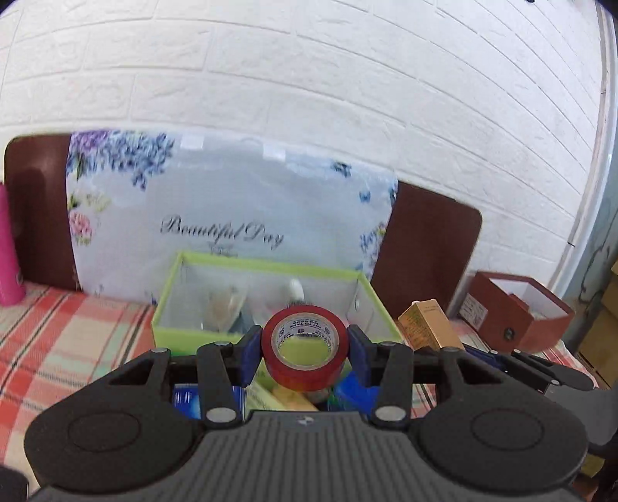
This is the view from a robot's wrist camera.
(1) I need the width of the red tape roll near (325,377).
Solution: 41 mm.
